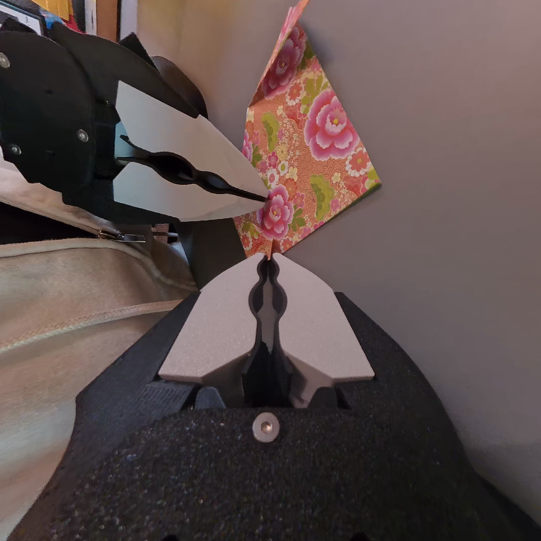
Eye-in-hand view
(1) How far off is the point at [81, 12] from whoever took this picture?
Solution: Approximately 60.2 centimeters
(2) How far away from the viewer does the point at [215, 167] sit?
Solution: Approximately 13.1 centimeters
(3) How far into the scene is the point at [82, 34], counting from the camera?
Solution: Approximately 10.8 centimeters
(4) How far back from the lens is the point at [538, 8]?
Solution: Approximately 6.0 centimeters
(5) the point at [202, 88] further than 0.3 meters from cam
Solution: No
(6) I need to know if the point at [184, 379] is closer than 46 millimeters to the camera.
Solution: No
